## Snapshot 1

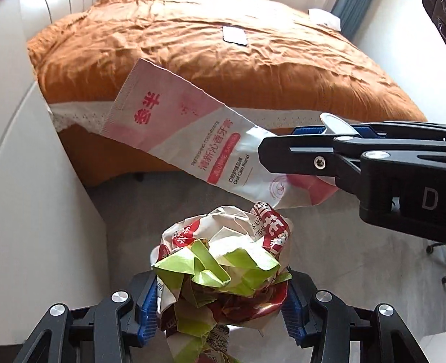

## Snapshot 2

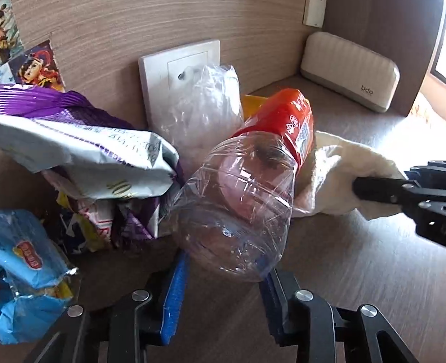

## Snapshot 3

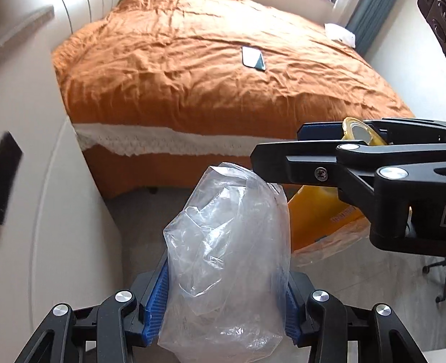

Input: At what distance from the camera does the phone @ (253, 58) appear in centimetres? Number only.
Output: 70.0
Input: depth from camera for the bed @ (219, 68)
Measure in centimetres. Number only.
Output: 59.9
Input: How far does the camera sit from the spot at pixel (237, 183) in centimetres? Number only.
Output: 10.5
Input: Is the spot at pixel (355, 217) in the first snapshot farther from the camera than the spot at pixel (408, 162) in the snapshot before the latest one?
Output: yes
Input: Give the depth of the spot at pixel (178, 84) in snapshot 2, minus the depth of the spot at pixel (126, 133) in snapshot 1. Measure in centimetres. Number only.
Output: 5.5
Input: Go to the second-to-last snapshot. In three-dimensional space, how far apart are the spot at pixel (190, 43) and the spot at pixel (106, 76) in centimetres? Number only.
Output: 7.5
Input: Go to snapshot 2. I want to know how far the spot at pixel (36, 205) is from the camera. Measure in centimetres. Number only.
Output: 11.8
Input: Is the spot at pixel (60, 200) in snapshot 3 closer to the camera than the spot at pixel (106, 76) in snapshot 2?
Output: no
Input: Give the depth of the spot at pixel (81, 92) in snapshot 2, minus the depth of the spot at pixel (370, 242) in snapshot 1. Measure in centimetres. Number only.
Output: -80.7
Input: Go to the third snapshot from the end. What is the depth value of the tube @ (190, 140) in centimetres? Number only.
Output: 12.7
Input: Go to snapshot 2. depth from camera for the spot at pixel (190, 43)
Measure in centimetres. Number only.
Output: 16.0
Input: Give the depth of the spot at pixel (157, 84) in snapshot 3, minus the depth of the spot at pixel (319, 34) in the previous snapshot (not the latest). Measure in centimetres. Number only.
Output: 19.3
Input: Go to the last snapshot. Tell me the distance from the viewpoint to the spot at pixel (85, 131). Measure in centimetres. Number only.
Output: 44.8
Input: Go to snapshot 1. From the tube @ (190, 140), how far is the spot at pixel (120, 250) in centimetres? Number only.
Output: 69.5
